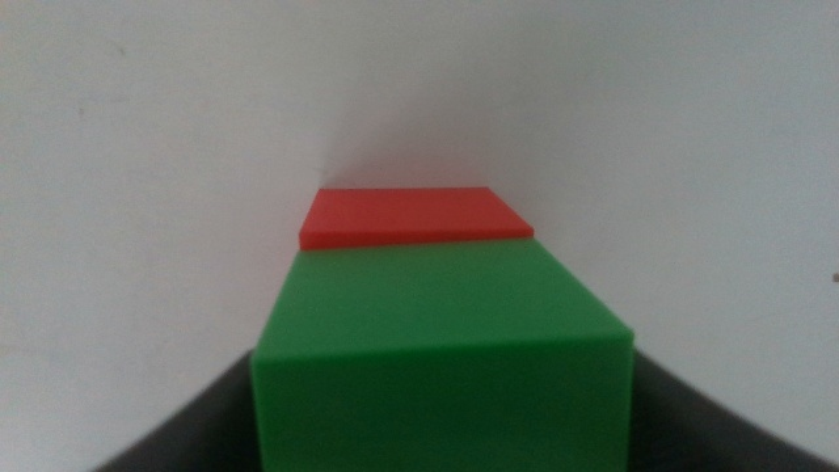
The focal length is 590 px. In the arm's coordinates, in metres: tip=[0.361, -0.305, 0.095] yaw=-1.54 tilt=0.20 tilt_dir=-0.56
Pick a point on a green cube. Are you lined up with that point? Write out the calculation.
Green cube: at (441, 358)
Spot straight below the gripper: (417, 302)
Offset right in the image ≈ -0.005 m, ignoring height (the point only appears right of the landing spot because of the viewpoint)
Offset up in the image ≈ 0.020 m, ignoring height (the point only appears below the landing spot because of the viewpoint)
Image right, in the arm's axes = (cos(yaw), sin(yaw)) = (cos(-1.54), sin(-1.54)) = (0.031, -1.000)
Image up, in the arm's axes = (-sin(yaw), cos(yaw)) = (1.000, 0.031)
Move = offset right × image right + offset up × image up = -0.005 × (0.031, -1.000) + 0.020 × (1.000, 0.031) = (0.020, 0.006) m
Target = tip + move = (0.361, -0.305) + (0.020, 0.006) = (0.381, -0.299) m
Distance to move = √(0.020² + 0.006²) = 0.021 m
Lined up (within 0.02 m)? 0.021 ≥ 0.02, so no
